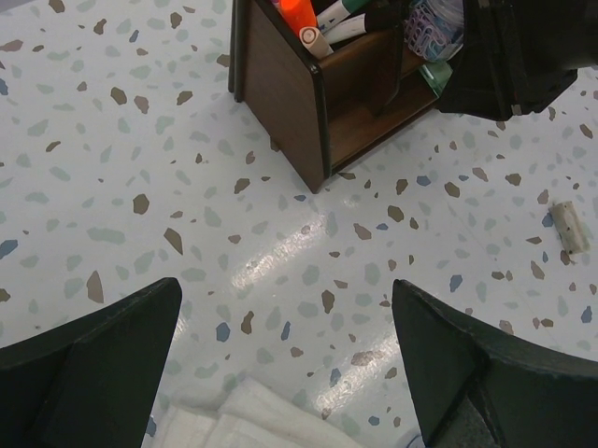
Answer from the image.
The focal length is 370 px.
Input: Please say if the dark brown wooden desk organizer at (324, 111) is on the left or right of the tool. Tell me briefly.
Output: right
Input: side-to-side offset of the highlighter at (327, 16) from fingertips
Tell me briefly.
Output: From here, 26 mm right.
Input: Tell me how far into the scene the highlighter at (327, 16) sits, measured from the camera. Tell me briefly.
Output: 264 mm, roughly.
